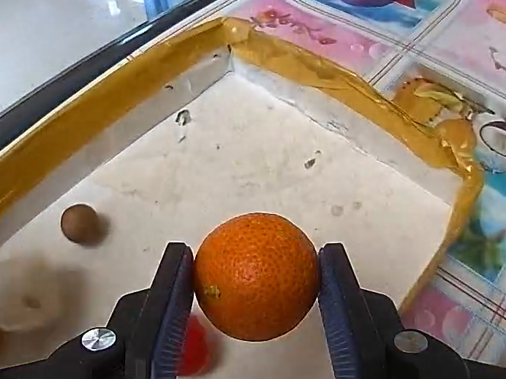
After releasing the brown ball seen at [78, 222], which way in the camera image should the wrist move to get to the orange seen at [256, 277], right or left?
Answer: right
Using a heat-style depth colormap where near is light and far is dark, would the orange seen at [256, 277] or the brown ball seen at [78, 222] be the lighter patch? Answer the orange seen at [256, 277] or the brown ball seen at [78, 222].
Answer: the orange
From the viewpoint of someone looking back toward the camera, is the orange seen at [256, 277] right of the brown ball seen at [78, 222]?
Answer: no
